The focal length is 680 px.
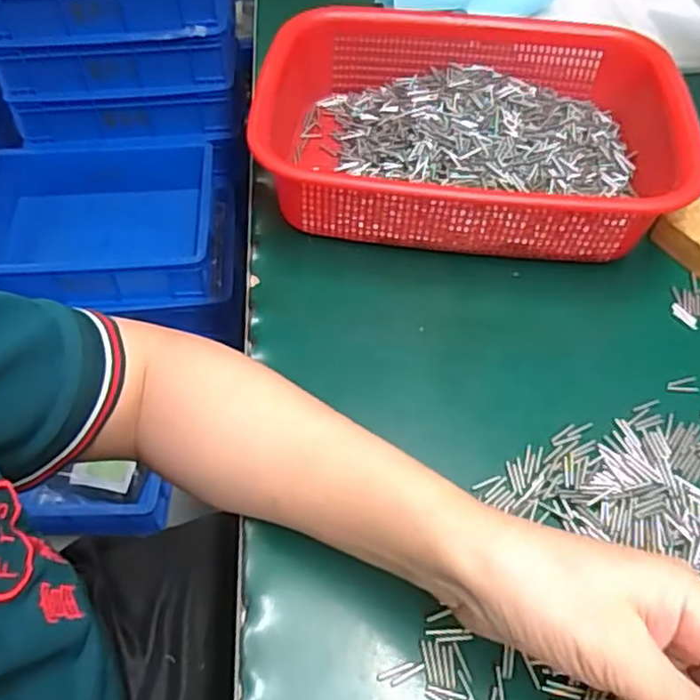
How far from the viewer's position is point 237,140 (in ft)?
3.987

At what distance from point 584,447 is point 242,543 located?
19.6 centimetres

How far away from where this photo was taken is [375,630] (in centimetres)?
33.2

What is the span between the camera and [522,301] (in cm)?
45.2

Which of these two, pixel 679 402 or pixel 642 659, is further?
pixel 679 402

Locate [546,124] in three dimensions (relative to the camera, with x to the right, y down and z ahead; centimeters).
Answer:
(14.4, -16.7, 50.3)

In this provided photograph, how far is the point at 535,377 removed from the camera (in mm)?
417

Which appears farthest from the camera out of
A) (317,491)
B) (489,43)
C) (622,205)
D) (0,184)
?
(0,184)

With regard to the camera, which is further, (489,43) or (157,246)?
(157,246)

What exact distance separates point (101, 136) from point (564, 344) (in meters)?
1.023

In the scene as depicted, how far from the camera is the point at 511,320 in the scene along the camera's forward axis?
1.451 feet

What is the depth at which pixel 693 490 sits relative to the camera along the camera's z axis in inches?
15.00

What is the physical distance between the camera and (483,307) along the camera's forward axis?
44.7cm

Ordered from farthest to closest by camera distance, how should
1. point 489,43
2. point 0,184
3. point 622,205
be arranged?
point 0,184, point 489,43, point 622,205

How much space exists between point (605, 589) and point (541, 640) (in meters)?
0.029

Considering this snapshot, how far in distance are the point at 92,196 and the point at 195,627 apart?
0.976m

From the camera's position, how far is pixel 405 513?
285mm

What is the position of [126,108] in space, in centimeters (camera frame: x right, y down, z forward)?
(-39.2, -42.3, 114.0)

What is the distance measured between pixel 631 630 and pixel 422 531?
0.259 feet

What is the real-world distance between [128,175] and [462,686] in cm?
113.6

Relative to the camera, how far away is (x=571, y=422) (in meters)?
0.400

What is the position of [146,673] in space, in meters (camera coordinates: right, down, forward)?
(-0.141, 0.222, 0.466)
